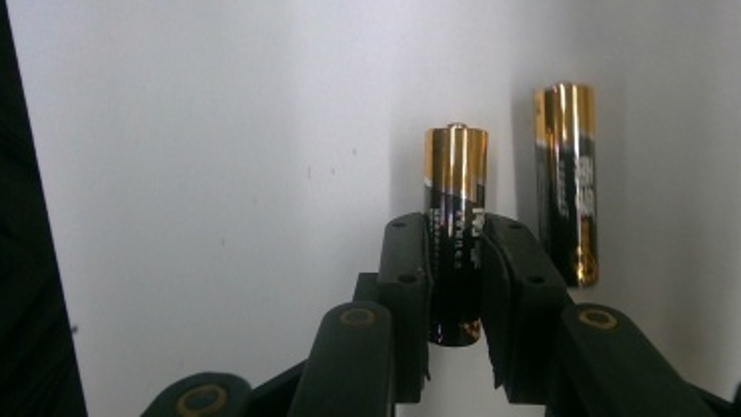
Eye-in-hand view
(1) How wide does the black-and-gold cylindrical battery at x=455, y=145 measure?
Solution: 1.1 cm
(2) Please estimate the real-world length of the black-and-gold cylindrical battery at x=455, y=145, taking its longest visible dimension.
Solution: 4.8 cm
